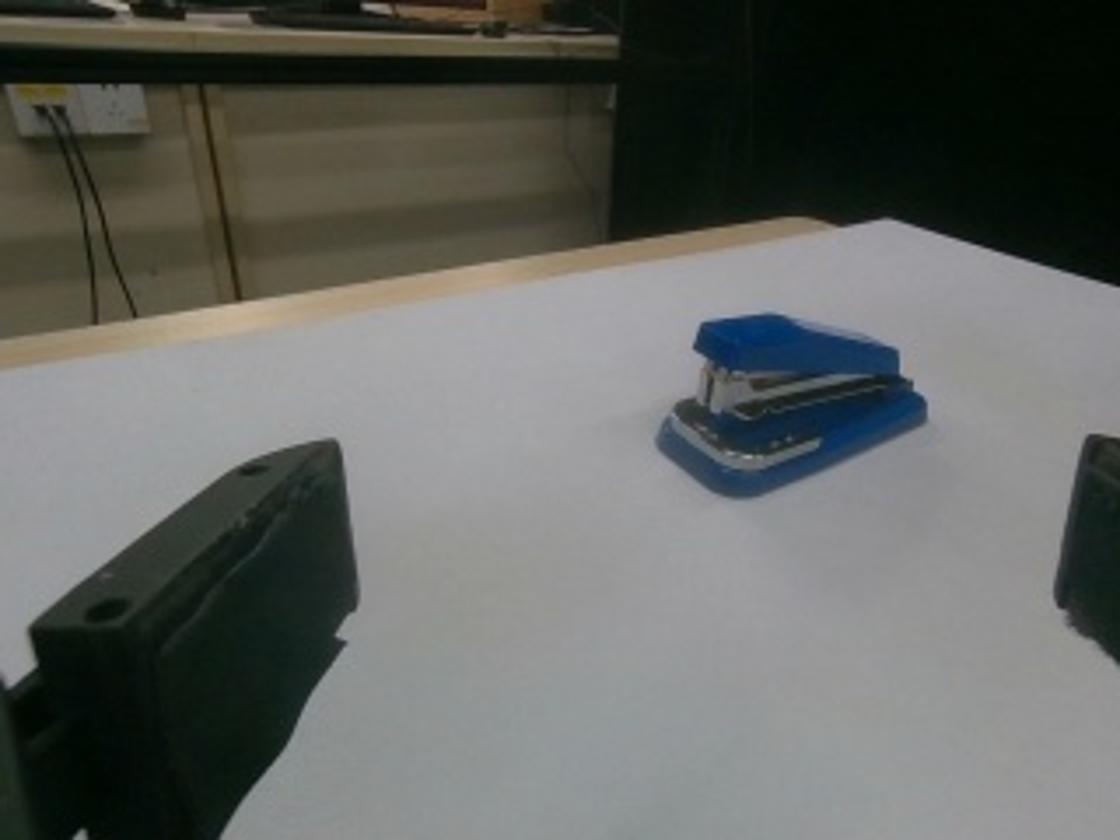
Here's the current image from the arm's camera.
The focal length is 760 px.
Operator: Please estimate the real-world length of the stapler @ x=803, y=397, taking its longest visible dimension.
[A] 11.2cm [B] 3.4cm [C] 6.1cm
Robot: A
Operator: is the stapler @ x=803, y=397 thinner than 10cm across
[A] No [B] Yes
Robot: B
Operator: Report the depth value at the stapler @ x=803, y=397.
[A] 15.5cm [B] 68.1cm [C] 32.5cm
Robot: C
